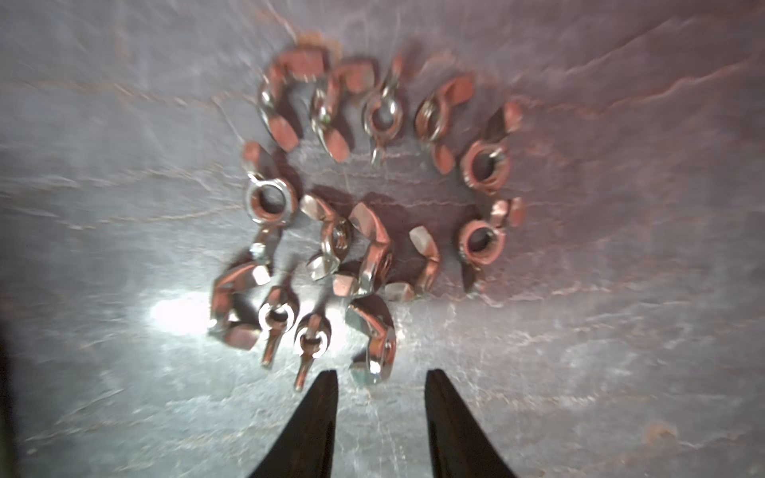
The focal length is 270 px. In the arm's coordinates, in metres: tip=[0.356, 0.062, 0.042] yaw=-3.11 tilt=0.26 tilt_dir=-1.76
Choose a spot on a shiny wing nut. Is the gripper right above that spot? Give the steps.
Shiny wing nut: pixel (370, 371)
Spot straight below the gripper: (376, 347)
Error right in the image ≈ -0.002 m
Error up in the image ≈ -0.012 m
Image right, in the arm's axes = (cos(yaw), sin(yaw)) = (cos(-3.11), sin(-3.11)) = (-1.000, -0.032)
Image up, in the arm's axes = (-sin(yaw), cos(yaw)) = (0.032, -1.000)
Move = error right * image right + error up * image up = -0.002 * (-1.000, -0.032) + (-0.012) * (0.032, -1.000) = (0.002, 0.012) m
New position = tip + move = (0.356, 0.062) + (0.002, 0.012) = (0.358, 0.074) m
Length of the move = sqrt(0.002^2 + 0.012^2) = 0.012 m
Lined up (within 0.02 m)? 0.012 < 0.02, so yes
